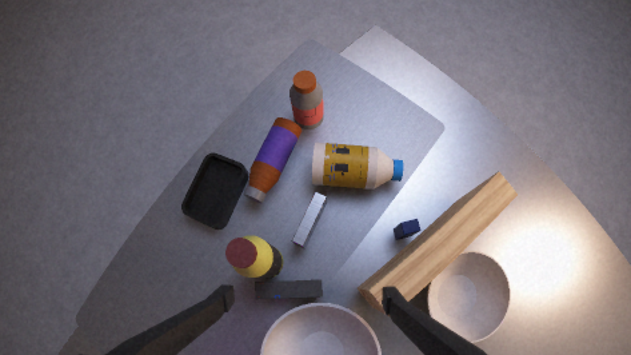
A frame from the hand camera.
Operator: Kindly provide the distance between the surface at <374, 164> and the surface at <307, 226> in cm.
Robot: 11.9
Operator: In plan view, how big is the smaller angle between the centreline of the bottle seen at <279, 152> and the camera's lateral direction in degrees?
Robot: 67
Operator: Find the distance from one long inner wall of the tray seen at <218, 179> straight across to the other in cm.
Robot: 6.1
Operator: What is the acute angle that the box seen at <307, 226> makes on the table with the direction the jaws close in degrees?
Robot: 65
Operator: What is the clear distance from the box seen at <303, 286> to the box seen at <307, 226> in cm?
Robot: 4.4
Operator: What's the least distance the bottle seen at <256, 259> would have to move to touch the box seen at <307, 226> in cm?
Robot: 2.3
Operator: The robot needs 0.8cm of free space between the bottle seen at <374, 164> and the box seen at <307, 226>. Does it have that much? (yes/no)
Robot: Yes.
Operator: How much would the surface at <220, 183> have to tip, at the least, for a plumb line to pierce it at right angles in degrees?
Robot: 0
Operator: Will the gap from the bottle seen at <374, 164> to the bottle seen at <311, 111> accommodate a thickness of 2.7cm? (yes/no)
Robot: Yes.
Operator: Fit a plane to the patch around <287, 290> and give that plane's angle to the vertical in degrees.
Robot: 90
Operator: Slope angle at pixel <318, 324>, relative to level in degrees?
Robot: 34
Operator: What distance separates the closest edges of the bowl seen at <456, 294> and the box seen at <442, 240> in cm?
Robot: 0.9
